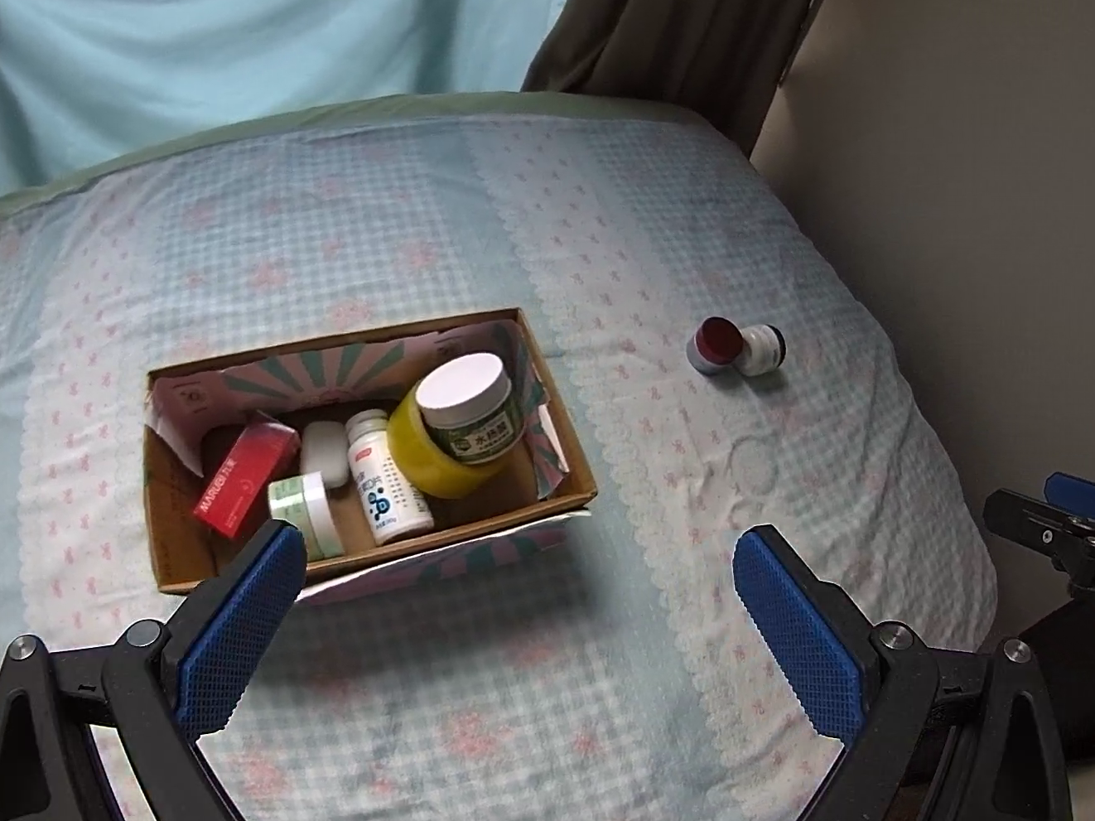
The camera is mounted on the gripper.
If the camera were level and pointing due south, would the cardboard box at (x=197, y=403) be toward the east or west? east
If you cut the photo in half but wanted to keep the red carton at (x=266, y=445), which half would you keep, left or right? left
To set a sponge in the opposite half of the image from the part of the cardboard box at (x=197, y=403), should the robot put it in the right or left half? right
